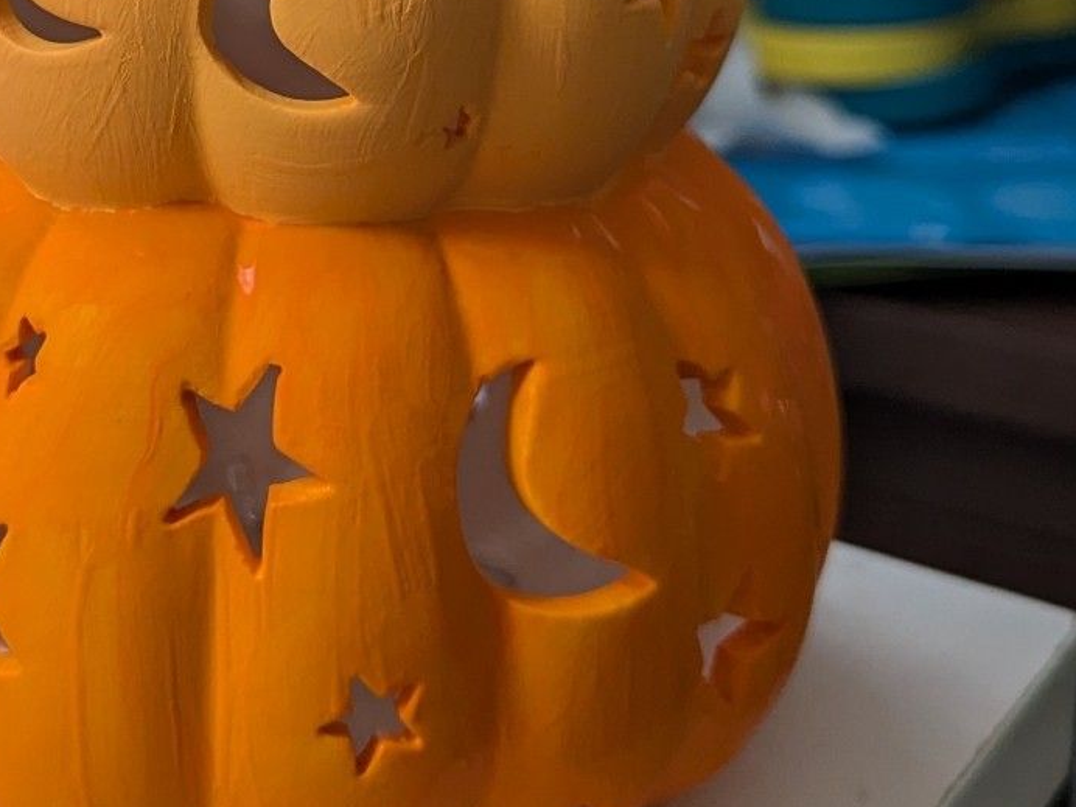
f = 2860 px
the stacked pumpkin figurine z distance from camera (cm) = 29
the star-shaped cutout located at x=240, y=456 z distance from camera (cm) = 30
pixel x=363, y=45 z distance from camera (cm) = 29
